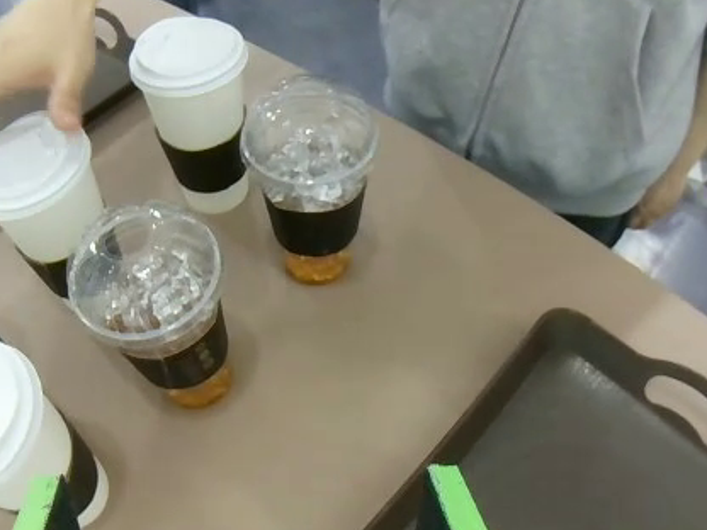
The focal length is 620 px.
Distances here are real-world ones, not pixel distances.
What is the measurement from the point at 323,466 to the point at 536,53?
1.309ft

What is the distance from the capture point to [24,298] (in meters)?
0.496

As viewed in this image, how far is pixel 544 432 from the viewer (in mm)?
439

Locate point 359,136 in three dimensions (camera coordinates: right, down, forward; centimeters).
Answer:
(0.4, -8.2, 38.9)

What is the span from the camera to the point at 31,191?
0.297 metres

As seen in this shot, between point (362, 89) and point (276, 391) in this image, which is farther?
point (362, 89)

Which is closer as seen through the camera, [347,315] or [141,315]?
[141,315]

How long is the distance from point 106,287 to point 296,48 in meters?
2.036

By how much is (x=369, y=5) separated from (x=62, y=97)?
2265 millimetres

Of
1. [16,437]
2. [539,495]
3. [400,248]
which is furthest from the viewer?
[400,248]

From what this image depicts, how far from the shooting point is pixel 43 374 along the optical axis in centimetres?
45.4

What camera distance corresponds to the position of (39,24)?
0.334 m

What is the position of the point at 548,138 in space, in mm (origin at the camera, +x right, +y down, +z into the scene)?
(193, -126, 583)

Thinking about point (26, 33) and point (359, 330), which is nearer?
point (26, 33)

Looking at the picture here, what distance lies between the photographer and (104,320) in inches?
12.40

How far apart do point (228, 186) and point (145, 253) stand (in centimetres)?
22.7

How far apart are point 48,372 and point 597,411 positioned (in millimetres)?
443

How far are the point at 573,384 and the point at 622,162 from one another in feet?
0.809

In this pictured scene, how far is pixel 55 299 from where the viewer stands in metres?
0.496

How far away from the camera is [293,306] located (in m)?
0.499

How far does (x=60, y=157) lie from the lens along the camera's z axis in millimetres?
311

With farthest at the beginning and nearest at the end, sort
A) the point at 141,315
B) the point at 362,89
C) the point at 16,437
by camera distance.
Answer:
1. the point at 362,89
2. the point at 141,315
3. the point at 16,437

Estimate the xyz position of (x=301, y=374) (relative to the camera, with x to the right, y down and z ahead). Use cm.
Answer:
(-3.9, 8.4, 46.5)
